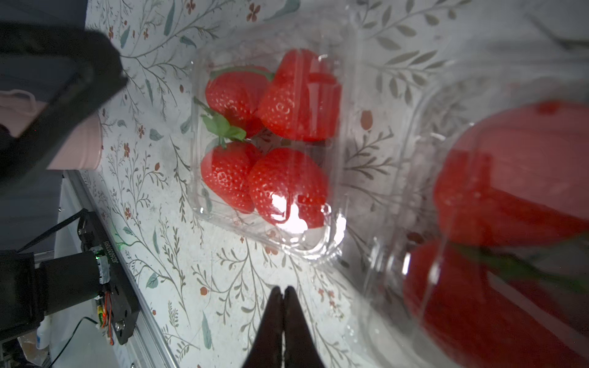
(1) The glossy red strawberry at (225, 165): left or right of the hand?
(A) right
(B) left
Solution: B
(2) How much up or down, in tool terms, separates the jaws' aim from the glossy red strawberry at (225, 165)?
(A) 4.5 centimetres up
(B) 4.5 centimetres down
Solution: A
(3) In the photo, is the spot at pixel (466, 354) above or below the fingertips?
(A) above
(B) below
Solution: B
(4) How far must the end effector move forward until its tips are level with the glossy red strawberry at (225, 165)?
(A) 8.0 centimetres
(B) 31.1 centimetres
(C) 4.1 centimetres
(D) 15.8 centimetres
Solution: C
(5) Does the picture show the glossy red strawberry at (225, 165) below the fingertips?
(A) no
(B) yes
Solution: A
